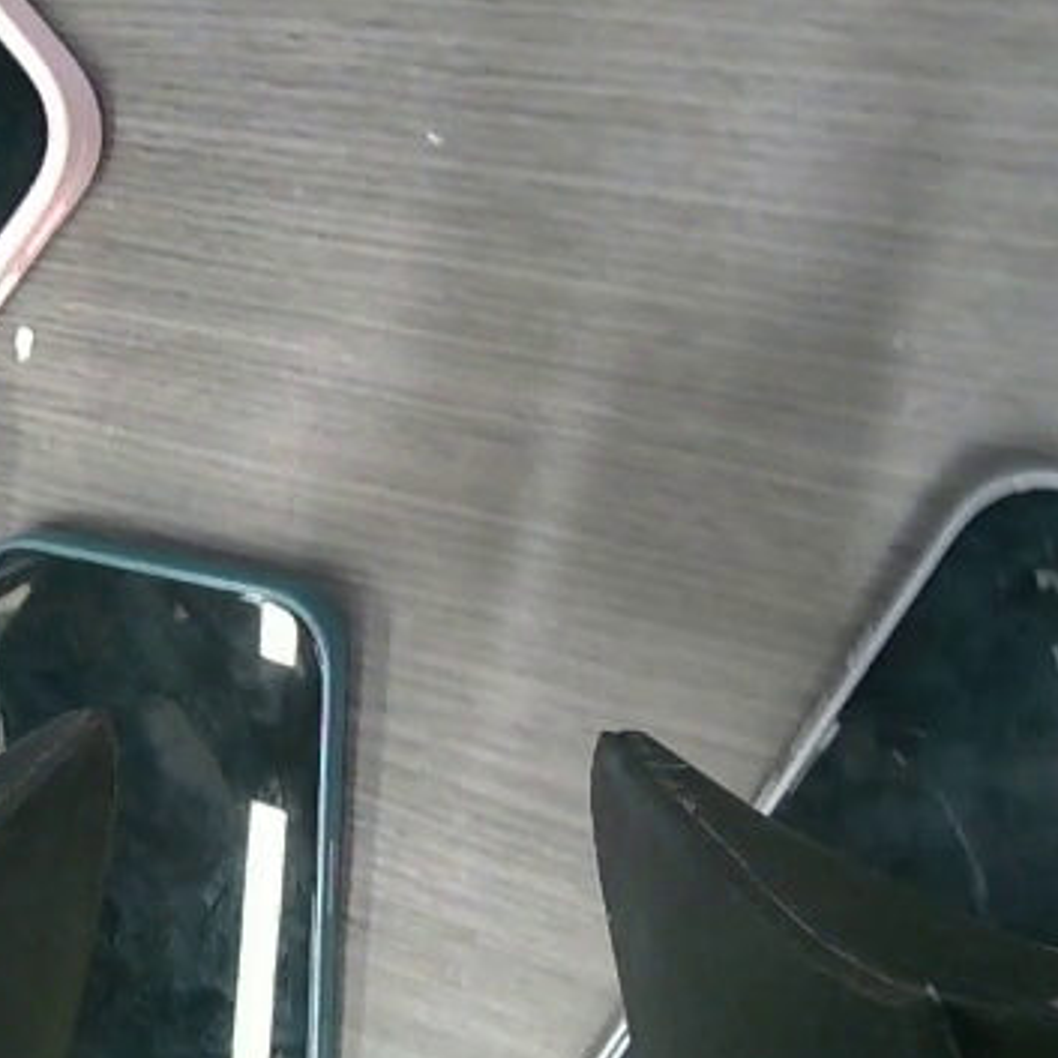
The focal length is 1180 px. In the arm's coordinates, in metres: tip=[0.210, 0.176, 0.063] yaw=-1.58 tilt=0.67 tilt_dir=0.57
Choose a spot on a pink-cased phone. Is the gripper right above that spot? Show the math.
Pink-cased phone: pixel (70, 100)
Where the gripper would land: (471, 638)
Offset right in the image ≈ -0.063 m
Offset up in the image ≈ 0.082 m
Image right, in the arm's axes = (cos(yaw), sin(yaw)) = (cos(-1.58), sin(-1.58)) = (-0.009, -1.000)
Image up, in the arm's axes = (-sin(yaw), cos(yaw)) = (1.000, -0.009)
Move = offset right * image right + offset up * image up = -0.063 * (-0.009, -1.000) + 0.082 * (1.000, -0.009) = (0.083, 0.062) m
New position = tip + move = (0.210, 0.176) + (0.083, 0.062) = (0.293, 0.238) m
Length of the move = sqrt(0.083^2 + 0.062^2) = 0.104 m
Lined up (within 0.02 m)? 0.104 >= 0.02, so no
